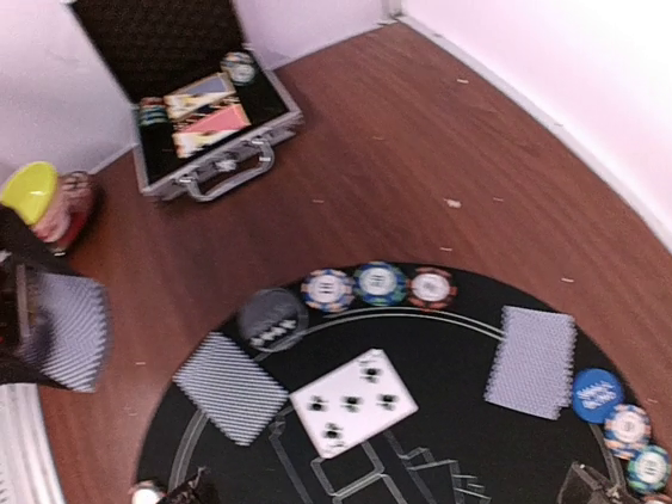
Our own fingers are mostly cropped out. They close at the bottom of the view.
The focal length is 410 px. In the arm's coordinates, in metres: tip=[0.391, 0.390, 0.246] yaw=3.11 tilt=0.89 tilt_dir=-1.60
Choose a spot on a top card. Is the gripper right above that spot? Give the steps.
Top card: at (362, 399)
Going straight down, the gripper lands at: (397, 483)
Error right in the picture ≈ -0.028 m
Error up in the picture ≈ 0.071 m
Picture right, in the arm's axes = (cos(yaw), sin(yaw)) = (cos(3.11), sin(3.11)) = (-1.000, 0.032)
Picture up, in the arm's axes = (-sin(yaw), cos(yaw)) = (-0.032, -1.000)
Move = error right × picture right + error up × picture up = -0.028 × (-1.000, 0.032) + 0.071 × (-0.032, -1.000) = (0.026, -0.072) m
Target = tip + move = (0.391, 0.390) + (0.026, -0.072) = (0.417, 0.318) m
Length of the move = √(0.026² + (-0.072)²) = 0.077 m
Lined up (within 0.02 m)? 0.077 ≥ 0.02, so no
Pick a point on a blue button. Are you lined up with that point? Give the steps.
Blue button: at (598, 391)
Going straight down, the gripper lands at: (397, 483)
Error right in the picture ≈ 0.176 m
Error up in the picture ≈ 0.064 m
Picture right, in the arm's axes = (cos(yaw), sin(yaw)) = (cos(3.11), sin(3.11)) = (-1.000, 0.032)
Picture up, in the arm's axes = (-sin(yaw), cos(yaw)) = (-0.032, -1.000)
Move = error right × picture right + error up × picture up = 0.176 × (-1.000, 0.032) + 0.064 × (-0.032, -1.000) = (-0.178, -0.058) m
Target = tip + move = (0.391, 0.390) + (-0.178, -0.058) = (0.213, 0.332) m
Length of the move = √((-0.178)² + (-0.058)²) = 0.187 m
Lined up (within 0.02 m)? 0.187 ≥ 0.02, so no
